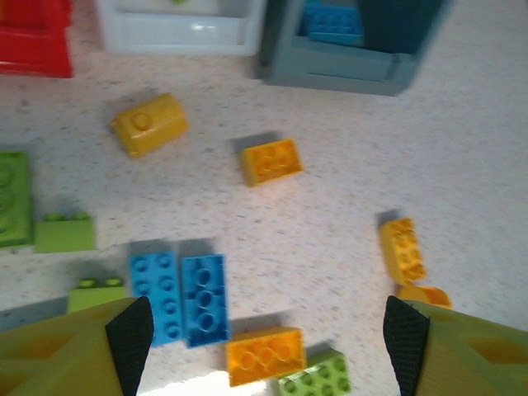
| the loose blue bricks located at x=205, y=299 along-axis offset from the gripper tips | 10.8 centimeters |
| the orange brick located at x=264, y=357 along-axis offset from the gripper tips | 9.7 centimeters |
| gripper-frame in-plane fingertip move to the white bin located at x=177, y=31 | left 6.9 centimeters and up 7.5 centimeters |
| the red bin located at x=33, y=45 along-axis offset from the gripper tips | 14.8 centimeters |
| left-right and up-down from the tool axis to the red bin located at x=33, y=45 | left 14.7 centimeters and up 6.7 centimeters |
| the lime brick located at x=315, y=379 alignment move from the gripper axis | right 3.9 centimeters and down 17.7 centimeters |
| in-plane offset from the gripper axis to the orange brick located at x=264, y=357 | left 0.3 centimeters and down 15.0 centimeters |
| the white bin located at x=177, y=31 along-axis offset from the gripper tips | 20.0 centimeters |
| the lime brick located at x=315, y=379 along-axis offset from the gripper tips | 9.7 centimeters |
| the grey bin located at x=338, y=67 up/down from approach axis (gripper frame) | up 4.7 centimeters |
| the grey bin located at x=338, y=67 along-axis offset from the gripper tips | 23.4 centimeters |
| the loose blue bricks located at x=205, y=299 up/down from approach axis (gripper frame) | down 10.2 centimeters |
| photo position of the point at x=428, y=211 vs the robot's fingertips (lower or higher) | higher |
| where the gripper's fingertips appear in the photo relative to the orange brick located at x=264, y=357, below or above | above |
